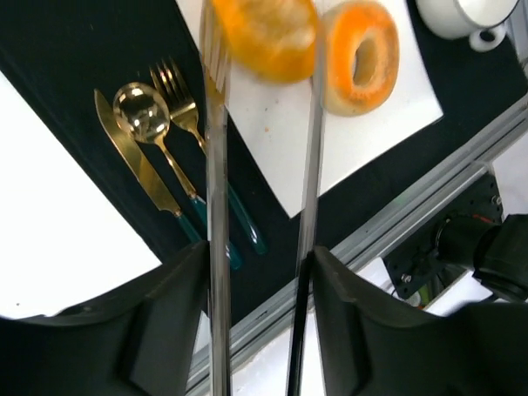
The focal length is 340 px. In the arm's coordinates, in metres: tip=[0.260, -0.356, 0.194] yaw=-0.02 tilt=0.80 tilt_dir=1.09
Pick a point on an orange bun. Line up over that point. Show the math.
Orange bun: pixel (362, 32)
Where the gripper would land: (187, 198)
Error right in the picture ≈ 0.140 m
Error up in the picture ≈ 0.140 m
Picture right, in the arm's axes = (cos(yaw), sin(yaw)) = (cos(-0.02), sin(-0.02)) = (1.000, -0.020)
Picture up, in the arm's axes = (-sin(yaw), cos(yaw)) = (0.020, 1.000)
Move = error right * picture right + error up * picture up = 0.140 * (1.000, -0.020) + 0.140 * (0.020, 1.000) = (0.143, 0.137) m
Target = tip + move = (0.260, -0.356) + (0.143, 0.137) = (0.403, -0.219) m
Length of the move = sqrt(0.143^2 + 0.137^2) = 0.198 m
Lined up already (within 0.02 m)? 0.198 >= 0.02, so no
